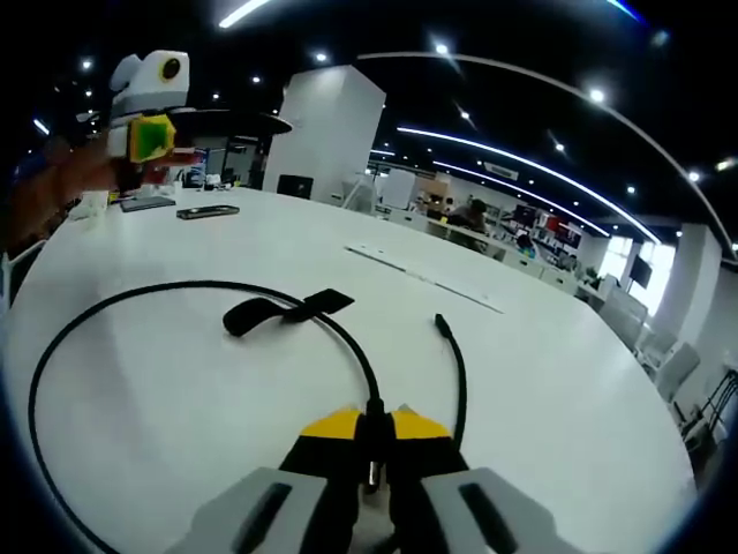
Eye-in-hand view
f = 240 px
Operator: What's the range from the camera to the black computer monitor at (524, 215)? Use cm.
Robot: 391.4 cm
